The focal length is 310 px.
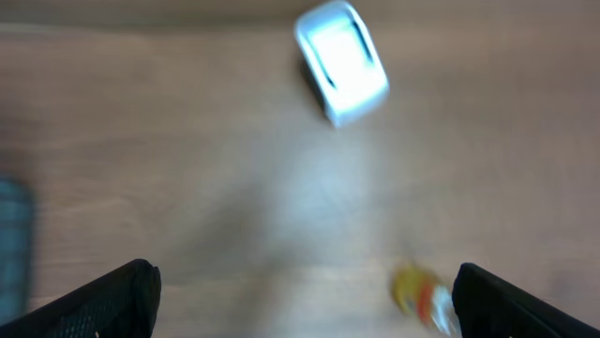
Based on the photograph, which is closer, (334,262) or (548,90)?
(334,262)

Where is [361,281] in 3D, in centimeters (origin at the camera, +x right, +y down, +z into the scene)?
(8.5, 15.7, 42.8)

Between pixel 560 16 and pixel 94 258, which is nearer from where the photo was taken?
pixel 94 258

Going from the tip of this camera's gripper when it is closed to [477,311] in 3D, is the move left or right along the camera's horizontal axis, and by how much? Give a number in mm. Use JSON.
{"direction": "right", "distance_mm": 50}

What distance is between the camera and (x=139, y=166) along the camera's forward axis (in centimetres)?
43.1

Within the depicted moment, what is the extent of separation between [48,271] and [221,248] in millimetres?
229

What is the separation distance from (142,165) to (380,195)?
345mm

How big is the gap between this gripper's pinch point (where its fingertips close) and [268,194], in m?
0.345

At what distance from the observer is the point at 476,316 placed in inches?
3.29

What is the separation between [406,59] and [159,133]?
1.302 ft

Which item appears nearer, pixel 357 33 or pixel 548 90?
pixel 357 33

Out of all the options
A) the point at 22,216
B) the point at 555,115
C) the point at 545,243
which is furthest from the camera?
the point at 555,115

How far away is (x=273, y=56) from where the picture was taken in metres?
0.472

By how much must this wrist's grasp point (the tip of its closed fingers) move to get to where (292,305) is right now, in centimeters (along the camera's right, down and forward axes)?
(-1.0, 15.2, 32.1)

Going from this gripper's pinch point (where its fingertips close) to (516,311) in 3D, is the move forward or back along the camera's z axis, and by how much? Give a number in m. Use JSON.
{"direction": "back", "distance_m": 0.027}

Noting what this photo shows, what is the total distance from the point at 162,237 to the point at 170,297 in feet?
0.264

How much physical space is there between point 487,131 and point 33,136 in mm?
676

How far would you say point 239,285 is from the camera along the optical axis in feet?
1.362

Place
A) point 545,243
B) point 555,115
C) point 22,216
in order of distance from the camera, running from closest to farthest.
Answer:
point 22,216, point 545,243, point 555,115

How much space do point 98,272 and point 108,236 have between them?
0.049 m

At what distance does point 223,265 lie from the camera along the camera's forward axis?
0.418 m

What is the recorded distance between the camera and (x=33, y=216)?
41.0 cm

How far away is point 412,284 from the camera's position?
1.407 feet

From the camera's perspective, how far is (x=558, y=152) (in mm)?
479

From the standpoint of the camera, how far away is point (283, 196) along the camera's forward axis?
0.439m

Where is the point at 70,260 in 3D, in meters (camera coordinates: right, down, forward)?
(-0.309, 0.122, 0.405)

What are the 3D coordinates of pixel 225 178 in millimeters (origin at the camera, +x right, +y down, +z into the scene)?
(-108, 13, 437)
